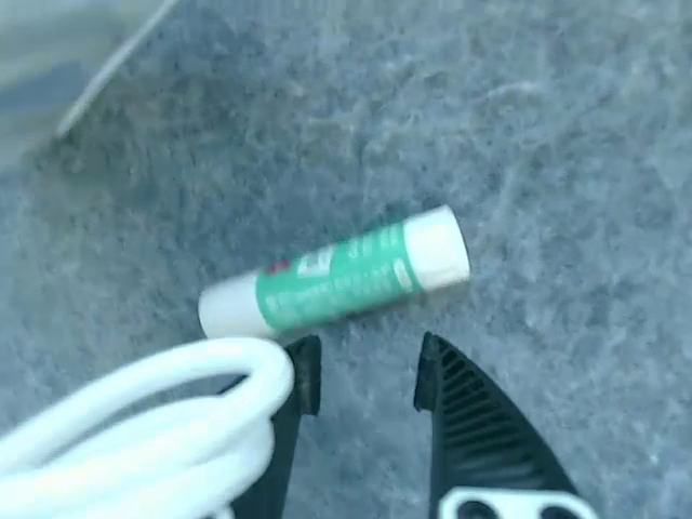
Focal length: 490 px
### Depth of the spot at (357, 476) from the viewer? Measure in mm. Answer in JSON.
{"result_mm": 158}

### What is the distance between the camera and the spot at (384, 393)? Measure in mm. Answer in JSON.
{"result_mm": 153}

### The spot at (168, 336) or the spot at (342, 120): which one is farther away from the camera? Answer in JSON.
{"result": "spot at (168, 336)"}

